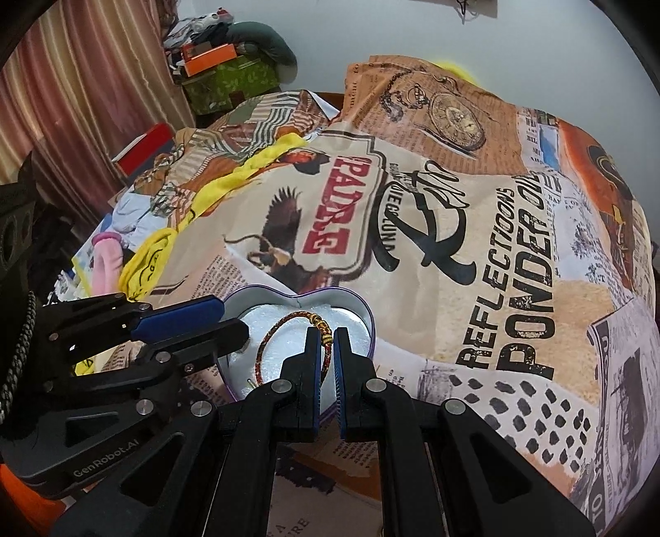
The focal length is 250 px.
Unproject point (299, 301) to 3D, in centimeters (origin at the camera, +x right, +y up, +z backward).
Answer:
(-1.4, -1.9, -16.9)

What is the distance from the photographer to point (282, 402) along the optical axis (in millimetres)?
72

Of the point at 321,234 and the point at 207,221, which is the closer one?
the point at 321,234

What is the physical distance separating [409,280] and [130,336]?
7.52 inches

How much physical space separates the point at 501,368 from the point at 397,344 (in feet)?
0.25

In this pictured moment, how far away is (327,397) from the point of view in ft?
0.43

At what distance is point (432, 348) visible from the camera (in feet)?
0.53

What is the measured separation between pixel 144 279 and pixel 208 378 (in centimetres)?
40.6

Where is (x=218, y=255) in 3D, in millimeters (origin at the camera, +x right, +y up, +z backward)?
(-88, 15, -204)

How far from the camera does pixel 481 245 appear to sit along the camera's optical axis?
0.18m

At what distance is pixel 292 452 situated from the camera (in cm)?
12.7

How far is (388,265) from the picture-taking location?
19.3 cm

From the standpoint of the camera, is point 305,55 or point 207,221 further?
point 305,55

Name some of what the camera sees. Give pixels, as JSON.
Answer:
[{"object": "red-and-gold bracelet", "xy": [274, 337]}]

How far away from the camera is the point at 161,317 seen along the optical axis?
0.384ft

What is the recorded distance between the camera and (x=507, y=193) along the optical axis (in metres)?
0.21

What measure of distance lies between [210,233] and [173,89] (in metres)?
1.62

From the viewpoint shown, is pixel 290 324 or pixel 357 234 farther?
pixel 357 234
